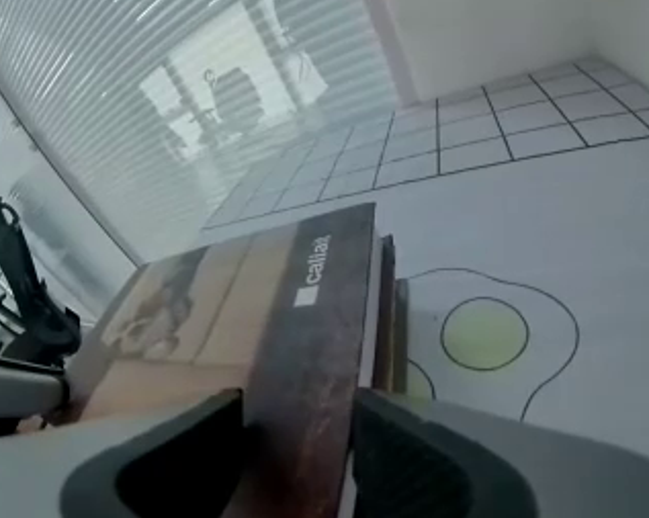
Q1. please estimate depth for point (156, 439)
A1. around 0.067 meters

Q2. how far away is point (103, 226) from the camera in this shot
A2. around 0.952 meters

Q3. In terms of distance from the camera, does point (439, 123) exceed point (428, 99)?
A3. no

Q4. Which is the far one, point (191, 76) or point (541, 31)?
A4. point (191, 76)

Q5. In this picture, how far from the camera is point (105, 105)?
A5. around 0.593 meters

